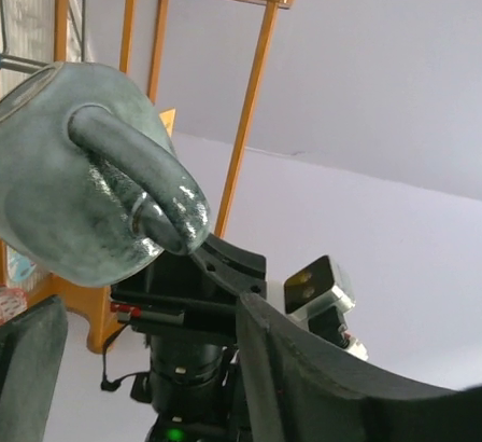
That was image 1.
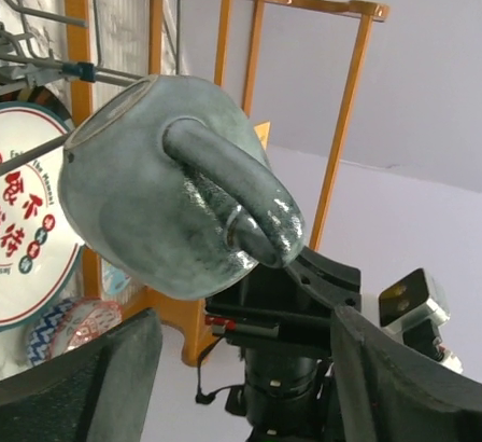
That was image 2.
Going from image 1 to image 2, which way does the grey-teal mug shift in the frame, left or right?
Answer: Right.
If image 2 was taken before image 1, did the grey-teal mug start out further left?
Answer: No.
